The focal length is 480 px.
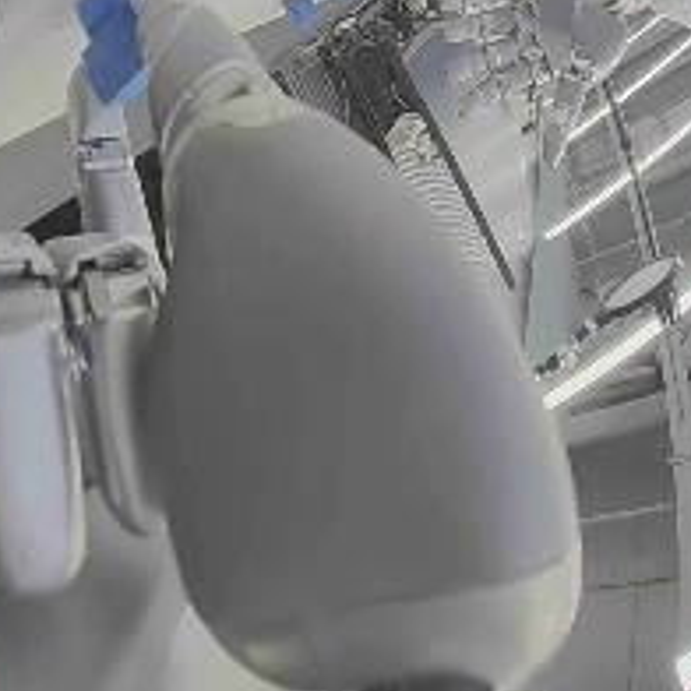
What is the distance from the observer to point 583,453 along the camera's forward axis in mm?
3256

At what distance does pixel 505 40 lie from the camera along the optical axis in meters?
0.365

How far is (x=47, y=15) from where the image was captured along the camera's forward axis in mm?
96

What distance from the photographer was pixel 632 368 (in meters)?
3.343

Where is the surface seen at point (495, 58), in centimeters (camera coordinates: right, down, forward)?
(13.7, -18.5, 37.1)

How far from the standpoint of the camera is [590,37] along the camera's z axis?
0.341 meters

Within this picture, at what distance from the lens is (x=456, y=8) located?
0.336 meters

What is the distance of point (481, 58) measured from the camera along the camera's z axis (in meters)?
0.371

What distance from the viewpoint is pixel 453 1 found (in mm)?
331

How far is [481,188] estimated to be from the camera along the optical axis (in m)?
0.752
